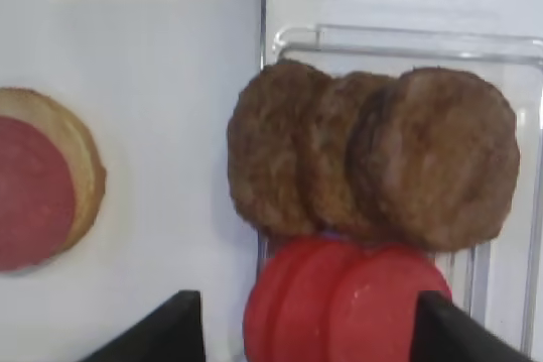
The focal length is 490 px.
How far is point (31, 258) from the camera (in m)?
0.268
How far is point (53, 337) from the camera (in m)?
0.287
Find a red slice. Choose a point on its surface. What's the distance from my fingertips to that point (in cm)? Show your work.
Where the fingertips would meet: pixel (308, 327), depth: about 12.2 cm
Red slice: pixel (28, 182), depth: about 26.2 cm
Forward = object depth - fingertip depth = 26.2 - 12.2 = 14.0 cm
Right of the fingertips: about -14.8 cm
Down from the fingertips: about -4.9 cm
Total distance = sqrt(forward^2 + right^2 + down^2) = sqrt(14.0^2 + (-14.8)^2 + (-4.9)^2) = 21.0 cm
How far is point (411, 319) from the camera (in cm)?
26.1
